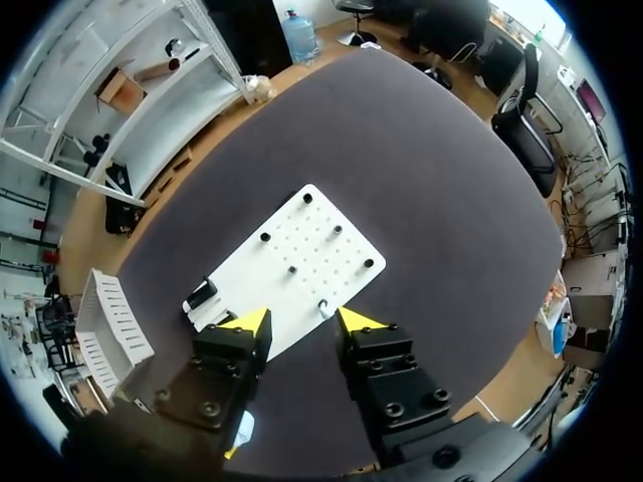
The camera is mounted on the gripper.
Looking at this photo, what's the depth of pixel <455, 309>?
24.6 centimetres
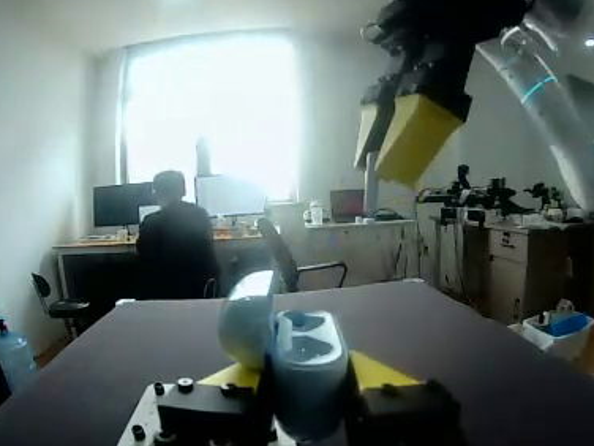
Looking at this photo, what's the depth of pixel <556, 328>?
115.6 centimetres
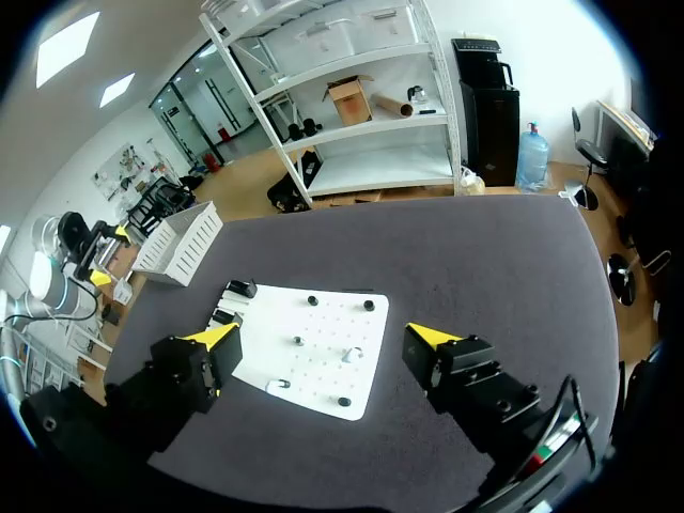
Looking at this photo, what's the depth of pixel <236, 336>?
10.2 centimetres
